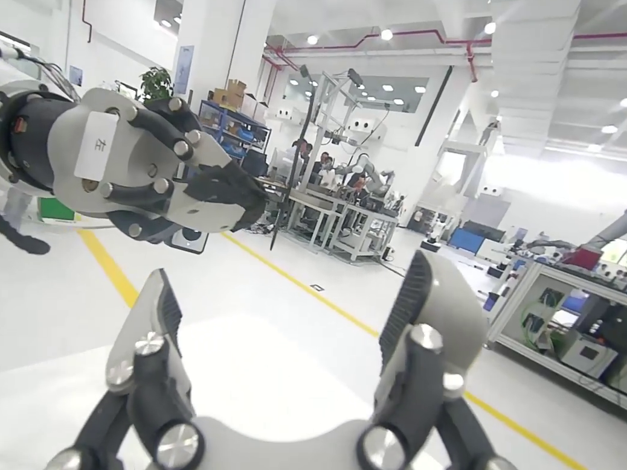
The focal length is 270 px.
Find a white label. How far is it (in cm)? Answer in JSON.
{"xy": [102, 125], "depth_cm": 14.9}
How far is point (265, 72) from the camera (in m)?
6.651
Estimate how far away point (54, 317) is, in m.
1.334
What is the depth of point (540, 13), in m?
3.525
